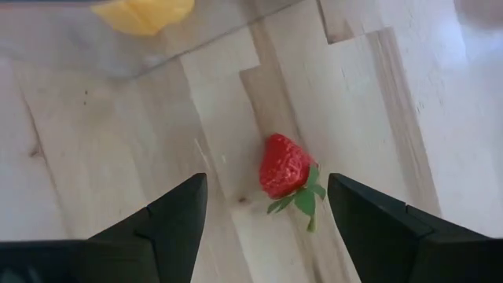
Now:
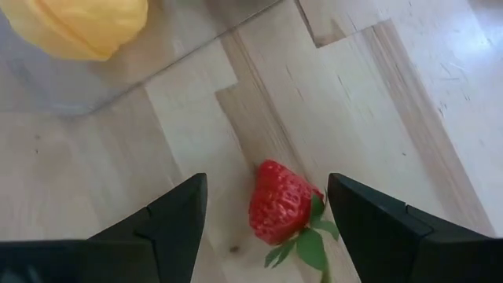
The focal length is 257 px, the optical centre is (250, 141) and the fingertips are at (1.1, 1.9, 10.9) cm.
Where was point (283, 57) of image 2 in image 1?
[299, 49]
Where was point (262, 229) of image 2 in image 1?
[270, 185]
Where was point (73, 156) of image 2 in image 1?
[116, 111]
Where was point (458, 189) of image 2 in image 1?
[420, 174]
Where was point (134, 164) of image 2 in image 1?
[167, 125]
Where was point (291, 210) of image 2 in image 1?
[294, 172]
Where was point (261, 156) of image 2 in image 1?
[271, 128]
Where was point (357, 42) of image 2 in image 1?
[363, 43]
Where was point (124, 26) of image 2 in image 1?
[178, 12]
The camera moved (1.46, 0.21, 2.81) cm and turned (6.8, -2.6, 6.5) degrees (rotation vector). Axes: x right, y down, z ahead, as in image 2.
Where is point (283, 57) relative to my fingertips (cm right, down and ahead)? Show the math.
Same point in image 1: (299, 49)
Lens distortion: small
With the camera's turn undone = (299, 49) rotated by (-6.8, 2.6, -6.5) degrees = (300, 76)
Shift in y = 76 - 57 = 19 px
Pixels from centre = 76 - 141 = -65 px
Depth = (focal length * move down - pixels from centre * move ahead) / shift = (257 * 0.21 - (-65) * 2.81) / 19 = (53.97 - (-182.65)) / 19 = 236.62 / 19 = 12.5 cm
Right of the camera = (x - centre x) * depth / focal length = (283 - 250) * 12.5 / 257 = 1.6 cm
Down from the camera = (y - centre y) * depth / focal length = (57 - 141) * 12.5 / 257 = -4.1 cm
From the fingertips = (right, down, depth) - fingertips = (1.6, -4.1, 12.5) - (1.1, 1.9, 10.9) = (0.5, -6.0, 1.6) cm
Is that point where the fingertips would close? no
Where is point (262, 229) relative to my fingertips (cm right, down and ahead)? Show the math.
Same point in image 1: (270, 185)
Lens distortion: small
With the camera's turn undone = (270, 185) rotated by (-6.8, 2.6, -6.5) degrees = (289, 214)
Shift in x = 289 - 262 = 27 px
Pixels from centre = 289 - 250 = 39 px
Depth = (focal length * move right - pixels from centre * move ahead) / shift = (257 * 1.46 - 39 * 2.81) / 27 = (375.22 - 109.59) / 27 = 265.63 / 27 = 9.8 cm
Right of the camera = (x - centre x) * depth / focal length = (262 - 250) * 9.8 / 257 = 0.5 cm
Down from the camera = (y - centre y) * depth / focal length = (229 - 141) * 9.8 / 257 = 3.4 cm
From the fingertips = (right, down, depth) - fingertips = (0.5, 3.4, 9.8) - (1.1, 1.9, 10.9) = (-0.6, 1.5, -1.1) cm
Is that point where the fingertips would close? maybe
